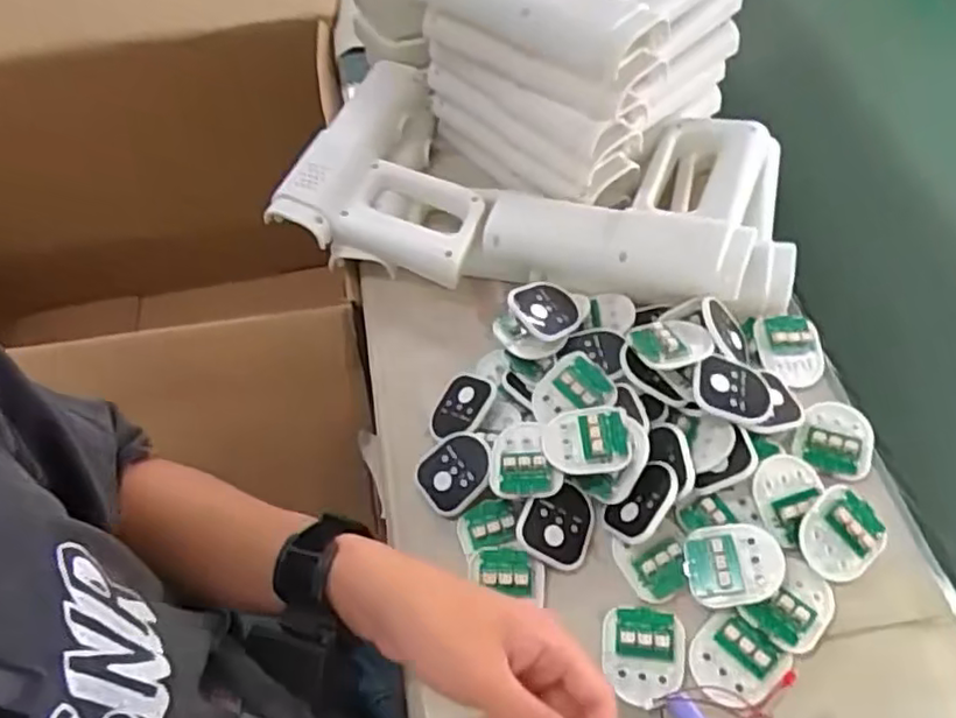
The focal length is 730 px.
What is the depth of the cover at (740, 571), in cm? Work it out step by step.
Endpoints: (682, 565), (786, 565)
True size: about 6.6 cm
Apparent size = 786 - 682 = 104 px
Depth = focal length * true size / apparent size = 730 * 6.6 / 104 = 46.3 cm
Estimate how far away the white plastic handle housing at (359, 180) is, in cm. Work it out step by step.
Endpoints: (416, 68), (319, 247)
True size: about 18.6 cm
Apparent size = sqrt((416 - 319)^2 + (247 - 68)^2) = 204 px
Depth = focal length * true size / apparent size = 730 * 18.6 / 204 = 66.6 cm
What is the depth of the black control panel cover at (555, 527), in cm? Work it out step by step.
Endpoints: (565, 483), (565, 571)
True size: about 6.0 cm
Apparent size = 571 - 483 = 88 px
Depth = focal length * true size / apparent size = 730 * 6.0 / 88 = 49.8 cm
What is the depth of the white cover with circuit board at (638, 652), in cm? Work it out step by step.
Endpoints: (644, 606), (644, 710)
True size: about 6.4 cm
Apparent size = 710 - 606 = 104 px
Depth = focal length * true size / apparent size = 730 * 6.4 / 104 = 44.9 cm
